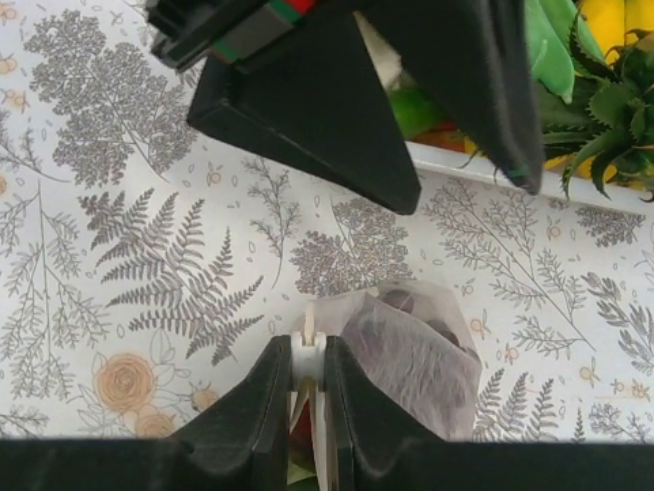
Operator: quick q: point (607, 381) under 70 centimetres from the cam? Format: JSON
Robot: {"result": true}
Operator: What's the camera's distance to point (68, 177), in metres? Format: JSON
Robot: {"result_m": 0.388}
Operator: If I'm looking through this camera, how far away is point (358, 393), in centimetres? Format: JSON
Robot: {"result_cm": 10.0}
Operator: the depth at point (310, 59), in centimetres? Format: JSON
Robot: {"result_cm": 16.1}
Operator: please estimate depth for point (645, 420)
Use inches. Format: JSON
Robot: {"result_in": 15.2}
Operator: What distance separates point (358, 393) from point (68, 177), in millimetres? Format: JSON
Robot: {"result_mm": 356}
